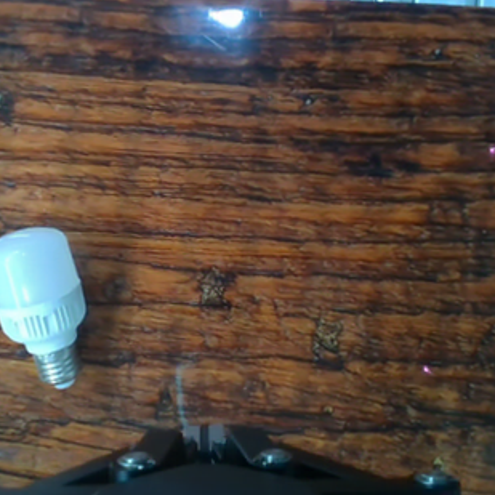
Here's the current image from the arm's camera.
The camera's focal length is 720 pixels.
Check the length of the light bulb at (34, 285). Reply in plain English.
Looks like 0.097m.
teleop here, will the light bulb at (34, 285) fit between the pads at 0.03m open? Answer yes or no.
no
At what distance from the camera does the light bulb at (34, 285) appear? Reply in plain English.
The camera is 0.397m from the light bulb at (34, 285).
